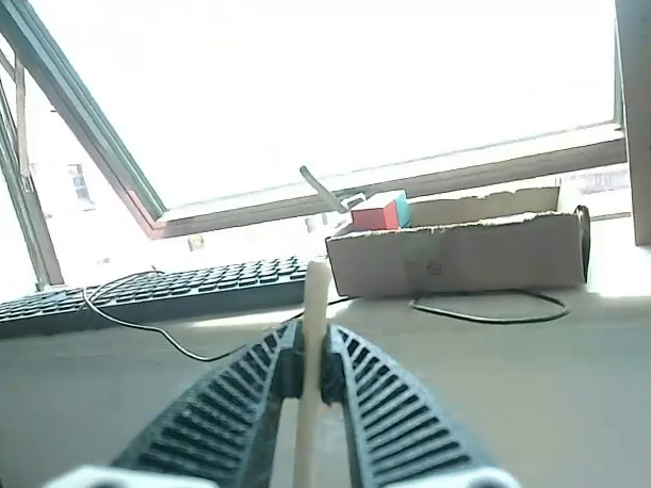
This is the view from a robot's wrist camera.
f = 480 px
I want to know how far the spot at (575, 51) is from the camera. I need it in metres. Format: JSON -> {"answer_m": 0.581}
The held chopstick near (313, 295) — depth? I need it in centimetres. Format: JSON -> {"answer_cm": 12.8}
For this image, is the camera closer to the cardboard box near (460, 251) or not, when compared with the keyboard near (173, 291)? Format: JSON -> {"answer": true}
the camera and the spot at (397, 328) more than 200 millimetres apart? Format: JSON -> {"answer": true}
